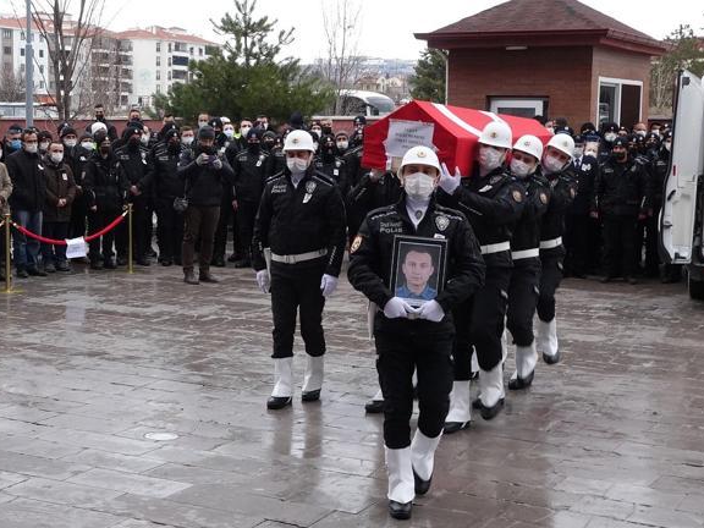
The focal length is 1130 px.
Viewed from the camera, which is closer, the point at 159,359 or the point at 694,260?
the point at 159,359

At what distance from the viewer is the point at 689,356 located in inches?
415

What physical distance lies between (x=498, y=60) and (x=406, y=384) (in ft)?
57.3

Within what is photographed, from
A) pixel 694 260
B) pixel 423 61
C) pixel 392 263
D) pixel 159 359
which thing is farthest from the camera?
pixel 423 61

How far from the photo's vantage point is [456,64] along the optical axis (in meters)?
23.1

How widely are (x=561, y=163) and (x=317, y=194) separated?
2.09 meters

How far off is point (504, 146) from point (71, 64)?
23.9 meters

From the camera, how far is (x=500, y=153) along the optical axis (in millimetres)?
7639

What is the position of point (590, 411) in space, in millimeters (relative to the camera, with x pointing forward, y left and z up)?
(8402, -1763, -1087)

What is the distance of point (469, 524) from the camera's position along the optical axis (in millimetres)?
5870

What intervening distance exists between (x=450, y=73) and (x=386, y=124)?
50.8 feet

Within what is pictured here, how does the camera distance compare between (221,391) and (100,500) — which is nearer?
(100,500)

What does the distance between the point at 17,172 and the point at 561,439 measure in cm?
962

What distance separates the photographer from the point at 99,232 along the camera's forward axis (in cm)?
1560

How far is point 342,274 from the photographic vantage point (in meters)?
16.2

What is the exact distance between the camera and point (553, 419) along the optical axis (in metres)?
8.14

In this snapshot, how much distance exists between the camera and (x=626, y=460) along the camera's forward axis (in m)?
7.11

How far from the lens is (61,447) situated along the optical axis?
23.6 ft

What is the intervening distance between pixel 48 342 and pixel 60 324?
982 millimetres

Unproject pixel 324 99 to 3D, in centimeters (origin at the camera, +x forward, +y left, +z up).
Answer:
(2365, 58, 344)

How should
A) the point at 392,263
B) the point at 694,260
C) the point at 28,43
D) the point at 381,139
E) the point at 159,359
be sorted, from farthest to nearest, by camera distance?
the point at 28,43, the point at 694,260, the point at 159,359, the point at 381,139, the point at 392,263

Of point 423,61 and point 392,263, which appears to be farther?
point 423,61

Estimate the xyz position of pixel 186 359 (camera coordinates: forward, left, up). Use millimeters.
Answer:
(10011, 1471, -852)
